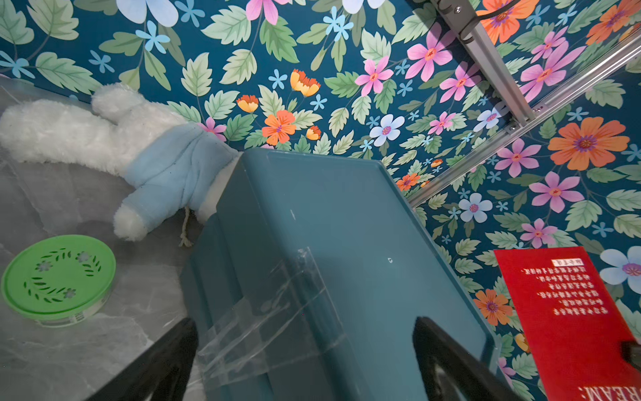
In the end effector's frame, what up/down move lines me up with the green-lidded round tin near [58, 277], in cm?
down: 5
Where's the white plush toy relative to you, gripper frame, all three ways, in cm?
left: 20, up: 3, forward: 21
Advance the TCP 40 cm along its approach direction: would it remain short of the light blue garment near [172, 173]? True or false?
False
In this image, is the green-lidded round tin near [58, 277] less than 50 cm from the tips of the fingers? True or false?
True
